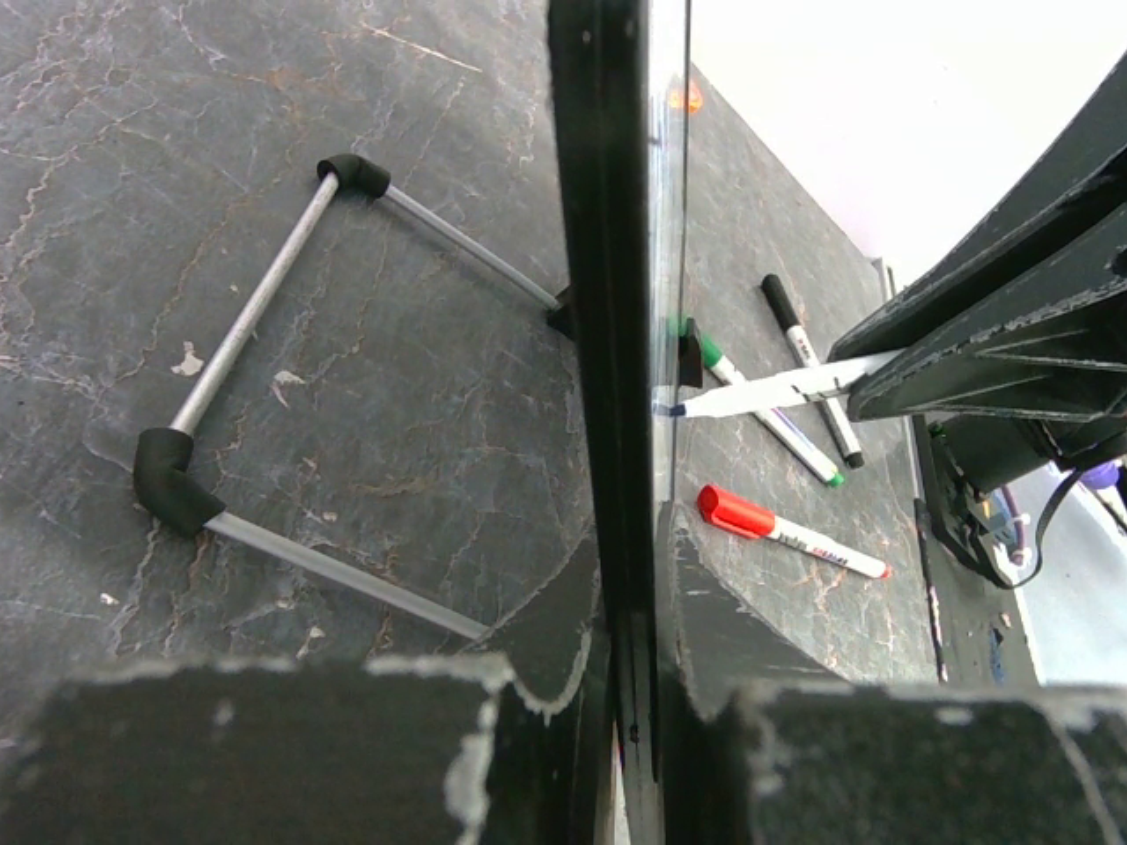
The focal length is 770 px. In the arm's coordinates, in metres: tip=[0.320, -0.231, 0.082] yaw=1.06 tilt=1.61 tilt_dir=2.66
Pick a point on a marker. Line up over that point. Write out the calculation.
Marker: pixel (729, 511)
Going straight down, the gripper lands at: (431, 663)
Offset right in the picture ~ 0.119 m
Offset up in the picture ~ 0.103 m
Picture right, in the arm's axes = (cos(yaw), sin(yaw)) = (cos(1.06), sin(1.06)) = (0.489, 0.872)
Picture up, in the arm's axes = (-sin(yaw), cos(yaw)) = (-0.872, 0.489)
Move = offset right * picture right + offset up * picture up = 0.119 * (0.489, 0.872) + 0.103 * (-0.872, 0.489) = (-0.032, 0.154) m
Target = tip + move = (0.320, -0.231) + (-0.032, 0.154) = (0.288, -0.077) m
Distance to move = sqrt((-0.032)**2 + 0.154**2) = 0.157 m
Lined up before moving (within 0.02 m)? 0.157 >= 0.02, so no
